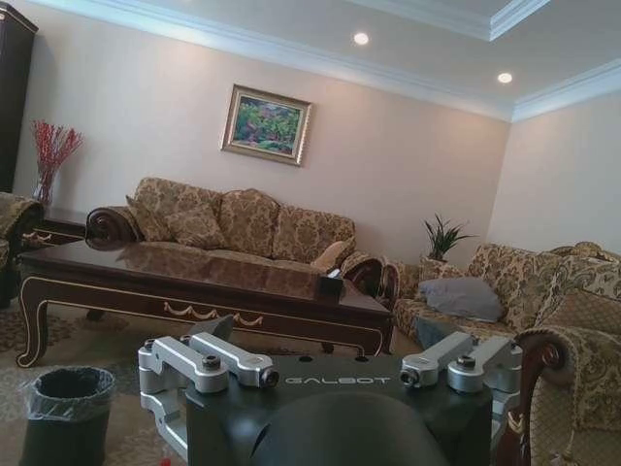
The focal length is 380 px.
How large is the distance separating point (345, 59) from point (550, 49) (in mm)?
1760

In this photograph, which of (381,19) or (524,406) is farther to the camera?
(381,19)

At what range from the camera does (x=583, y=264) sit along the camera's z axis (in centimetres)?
206.1

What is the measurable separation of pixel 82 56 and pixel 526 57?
3.900 metres

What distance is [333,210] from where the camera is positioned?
3919 millimetres

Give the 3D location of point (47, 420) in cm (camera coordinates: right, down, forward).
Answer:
(-72.3, 52.0, 105.4)

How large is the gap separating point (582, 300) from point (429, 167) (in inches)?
106.78

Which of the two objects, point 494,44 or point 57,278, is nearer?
point 57,278

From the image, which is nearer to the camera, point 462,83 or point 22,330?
point 22,330

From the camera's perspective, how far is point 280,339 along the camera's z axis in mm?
2634

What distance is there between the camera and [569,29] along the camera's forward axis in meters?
2.662

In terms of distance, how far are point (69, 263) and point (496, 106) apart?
4.212 meters

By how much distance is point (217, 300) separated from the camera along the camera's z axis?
5.767 ft

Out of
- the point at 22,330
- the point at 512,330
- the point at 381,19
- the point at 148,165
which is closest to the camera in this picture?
the point at 22,330

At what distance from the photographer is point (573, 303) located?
1.504 m

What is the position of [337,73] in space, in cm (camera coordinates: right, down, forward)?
(31.5, -162.2, 380.0)

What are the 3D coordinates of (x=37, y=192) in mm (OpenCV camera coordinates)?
(-2364, -374, 3323)

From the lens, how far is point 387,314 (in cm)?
184.7

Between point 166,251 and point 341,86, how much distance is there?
2.489 meters

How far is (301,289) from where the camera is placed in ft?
6.574

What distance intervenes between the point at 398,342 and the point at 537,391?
1.167m

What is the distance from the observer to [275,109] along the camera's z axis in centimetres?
373.8

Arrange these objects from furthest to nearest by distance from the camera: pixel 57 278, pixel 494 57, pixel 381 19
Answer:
pixel 494 57
pixel 381 19
pixel 57 278
